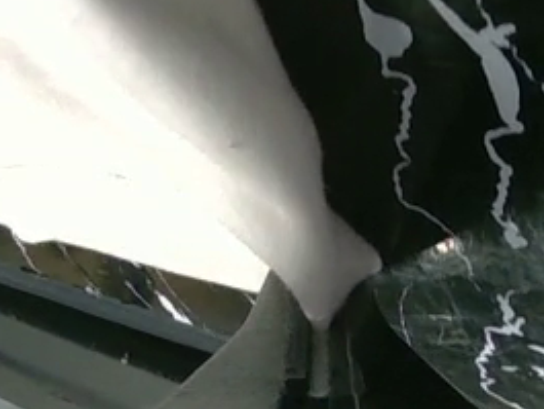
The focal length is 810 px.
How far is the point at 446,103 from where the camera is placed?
0.343 ft

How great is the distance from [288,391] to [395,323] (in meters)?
0.076

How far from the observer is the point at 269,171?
0.390 feet

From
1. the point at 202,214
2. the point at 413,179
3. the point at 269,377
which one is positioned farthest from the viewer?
the point at 202,214

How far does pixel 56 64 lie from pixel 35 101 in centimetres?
1.8

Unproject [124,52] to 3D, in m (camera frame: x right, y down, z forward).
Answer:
(-0.020, -0.021, 0.110)

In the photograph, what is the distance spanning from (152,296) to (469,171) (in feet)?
0.415

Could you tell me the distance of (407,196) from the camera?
125 mm

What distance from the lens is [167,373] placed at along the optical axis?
0.268 m

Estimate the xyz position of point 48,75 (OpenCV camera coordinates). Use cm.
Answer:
(-3.9, -2.3, 14.4)

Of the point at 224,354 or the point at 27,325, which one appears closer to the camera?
the point at 224,354

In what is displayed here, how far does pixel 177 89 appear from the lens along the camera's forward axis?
11.2 centimetres

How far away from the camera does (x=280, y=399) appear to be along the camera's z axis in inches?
3.29

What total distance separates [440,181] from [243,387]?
0.154 feet

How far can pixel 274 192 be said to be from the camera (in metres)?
0.121

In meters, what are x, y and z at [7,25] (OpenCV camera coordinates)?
(-0.045, -0.031, 0.139)

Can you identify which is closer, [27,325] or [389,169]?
[389,169]

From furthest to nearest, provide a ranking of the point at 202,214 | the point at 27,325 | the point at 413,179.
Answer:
the point at 27,325
the point at 202,214
the point at 413,179

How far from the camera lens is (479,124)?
0.104m

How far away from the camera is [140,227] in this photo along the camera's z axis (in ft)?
0.592

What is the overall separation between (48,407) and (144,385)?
0.148m

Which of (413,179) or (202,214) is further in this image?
(202,214)

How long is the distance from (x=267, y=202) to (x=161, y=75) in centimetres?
2.5
